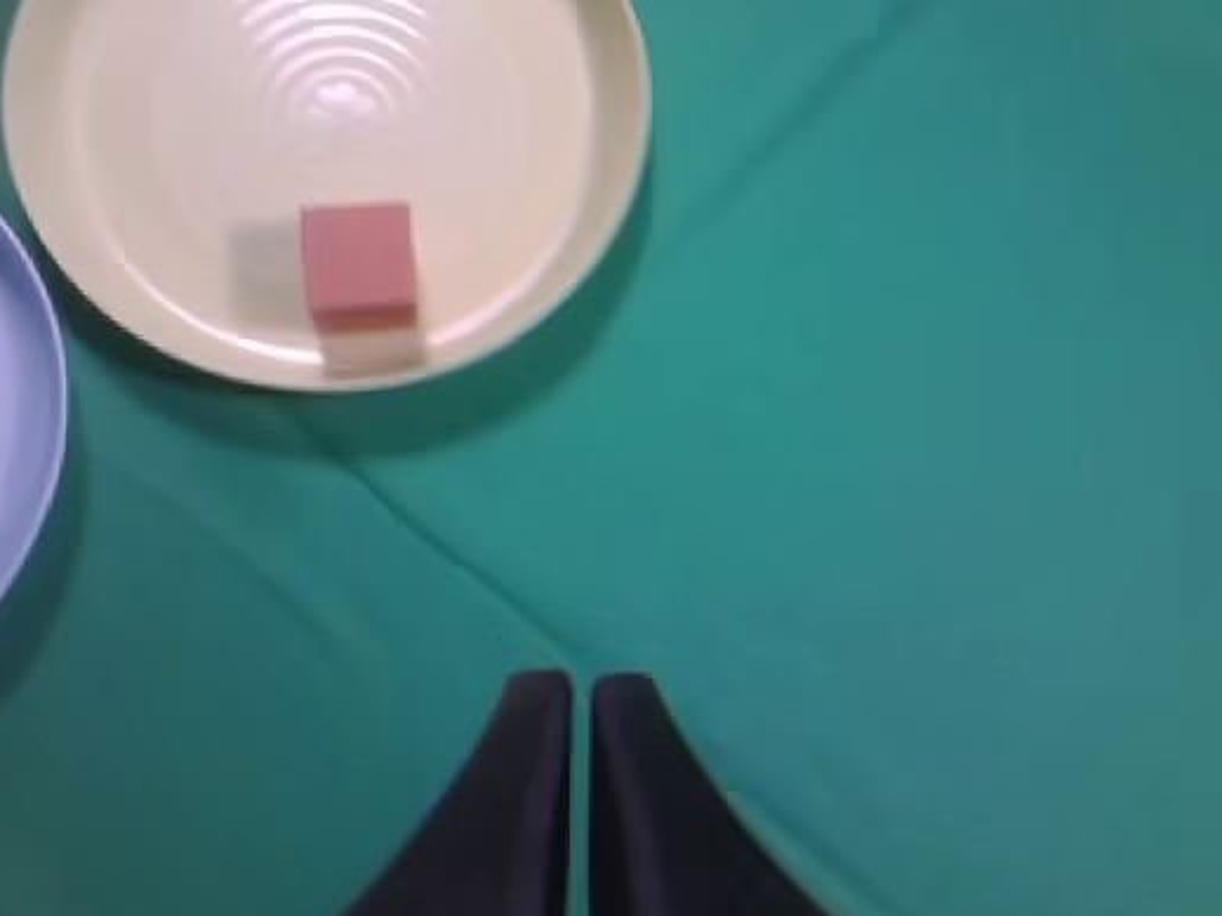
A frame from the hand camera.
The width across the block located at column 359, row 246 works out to 31 mm.
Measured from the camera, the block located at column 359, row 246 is 326 mm away.
